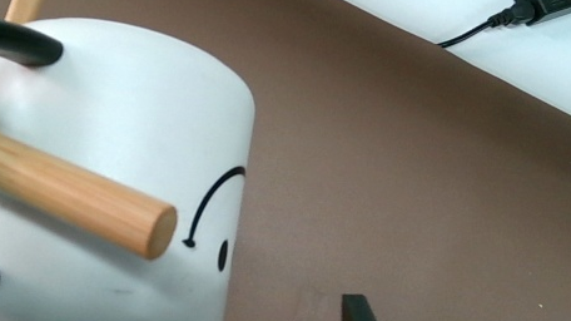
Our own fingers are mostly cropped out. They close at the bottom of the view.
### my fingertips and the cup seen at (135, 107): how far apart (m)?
0.081 m

